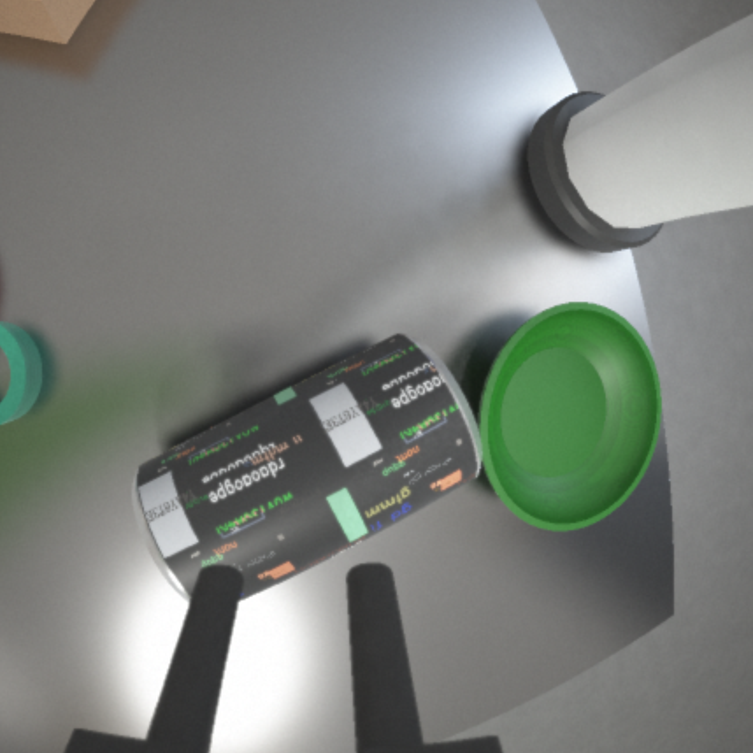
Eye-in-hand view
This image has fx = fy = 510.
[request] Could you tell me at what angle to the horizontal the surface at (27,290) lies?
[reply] ~0 deg.
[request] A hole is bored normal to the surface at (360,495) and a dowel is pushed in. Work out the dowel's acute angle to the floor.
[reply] ~79 deg.
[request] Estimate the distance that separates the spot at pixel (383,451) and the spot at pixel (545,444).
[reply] ~118 millimeters.
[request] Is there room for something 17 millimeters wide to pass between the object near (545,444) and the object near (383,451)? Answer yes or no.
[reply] No.
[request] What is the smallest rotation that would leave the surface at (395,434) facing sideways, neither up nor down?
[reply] ~78 deg.
